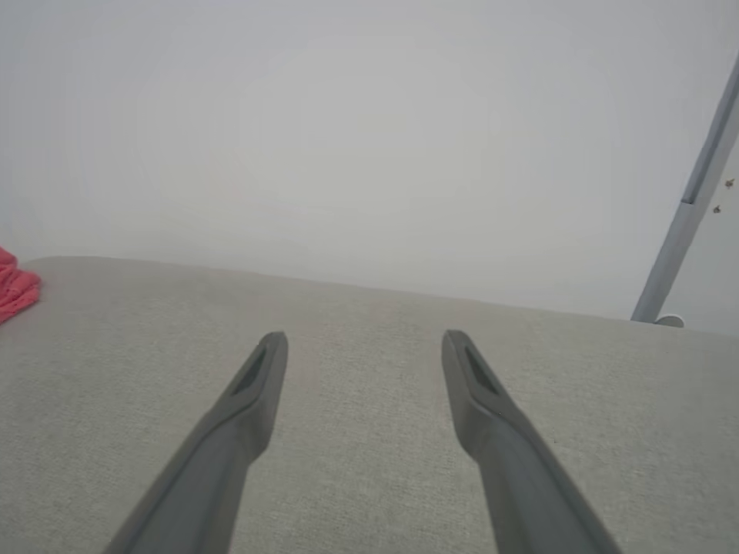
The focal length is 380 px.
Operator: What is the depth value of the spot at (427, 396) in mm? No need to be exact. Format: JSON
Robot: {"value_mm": 308}
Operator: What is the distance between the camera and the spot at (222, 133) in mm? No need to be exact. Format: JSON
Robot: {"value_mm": 584}
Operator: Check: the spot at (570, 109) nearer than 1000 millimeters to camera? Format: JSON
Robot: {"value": true}
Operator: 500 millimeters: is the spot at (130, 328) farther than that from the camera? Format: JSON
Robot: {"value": false}
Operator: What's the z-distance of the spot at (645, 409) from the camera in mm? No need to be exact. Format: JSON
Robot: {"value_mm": 306}
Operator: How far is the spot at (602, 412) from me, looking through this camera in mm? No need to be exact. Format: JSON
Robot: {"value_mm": 302}
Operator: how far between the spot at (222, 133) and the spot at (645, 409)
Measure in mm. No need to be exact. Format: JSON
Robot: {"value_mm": 622}
